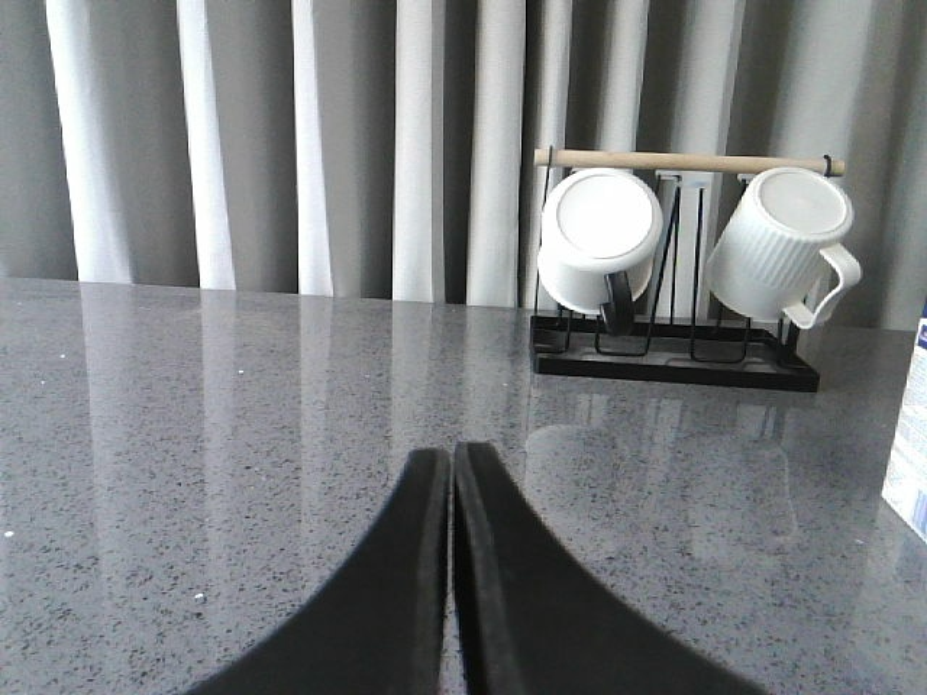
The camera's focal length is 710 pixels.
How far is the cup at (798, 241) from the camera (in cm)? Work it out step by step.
Actual size: about 11.6 cm
Opposite edges: (756, 319), (831, 182)
Size in the image = sqrt((831 - 756)^2 + (319 - 182)^2) = 156 px
Distance from the camera = focal length * actual size / size in the image = 710 * 11.6 / 156 = 52.8 cm
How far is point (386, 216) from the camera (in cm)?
81.1
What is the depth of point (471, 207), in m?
0.770
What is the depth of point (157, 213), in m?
0.829
